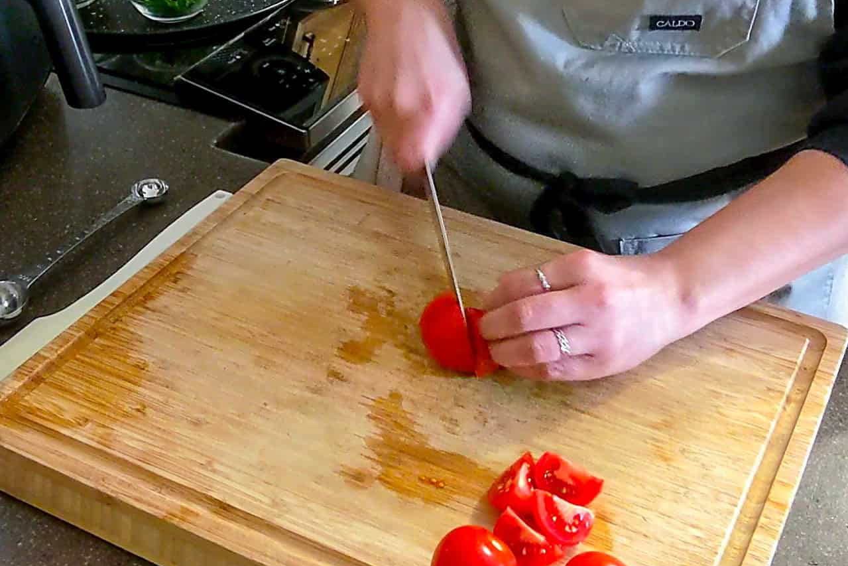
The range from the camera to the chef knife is 1.041m.
